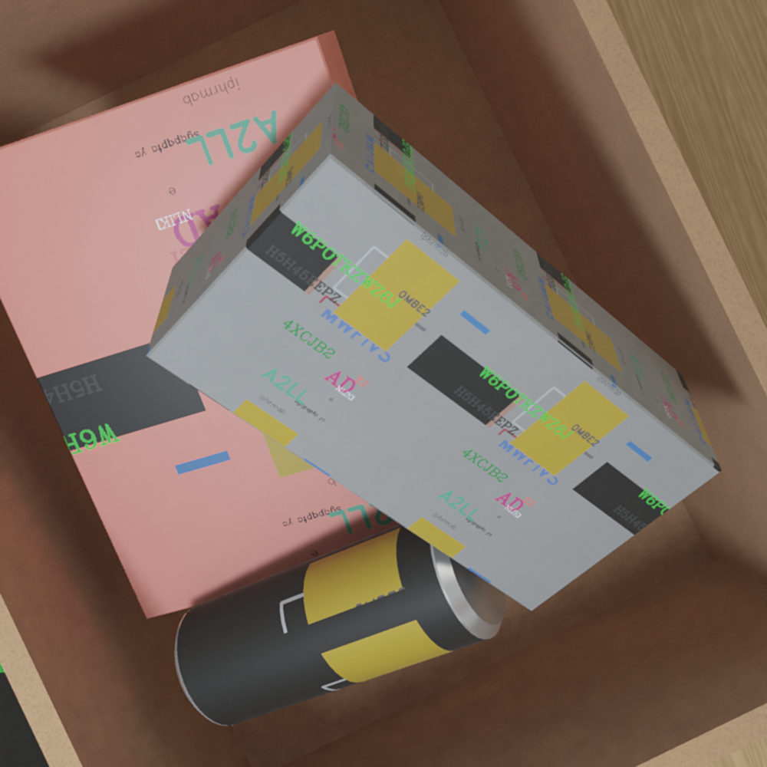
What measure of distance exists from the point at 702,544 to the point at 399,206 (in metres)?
0.364

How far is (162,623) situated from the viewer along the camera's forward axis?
1.891ft

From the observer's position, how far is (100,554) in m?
0.529

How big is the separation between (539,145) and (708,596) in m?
0.239

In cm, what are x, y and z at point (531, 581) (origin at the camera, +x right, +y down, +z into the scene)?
(5.5, 7.3, 41.0)

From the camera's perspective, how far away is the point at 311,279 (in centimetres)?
33.6

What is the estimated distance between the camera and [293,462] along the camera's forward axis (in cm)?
45.8

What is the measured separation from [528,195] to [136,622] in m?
0.309

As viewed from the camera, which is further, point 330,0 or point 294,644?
point 330,0

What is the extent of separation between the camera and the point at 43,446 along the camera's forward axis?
0.522 m

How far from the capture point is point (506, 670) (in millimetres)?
587

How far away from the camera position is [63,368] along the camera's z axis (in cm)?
45.0

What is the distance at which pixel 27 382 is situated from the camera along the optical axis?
1.788ft

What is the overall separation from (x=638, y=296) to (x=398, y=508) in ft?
0.588

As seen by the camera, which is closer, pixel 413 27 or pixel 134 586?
pixel 134 586

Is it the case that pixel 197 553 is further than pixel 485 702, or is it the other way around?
pixel 485 702

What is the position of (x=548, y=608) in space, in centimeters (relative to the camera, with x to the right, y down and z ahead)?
(9.1, 12.5, 61.3)
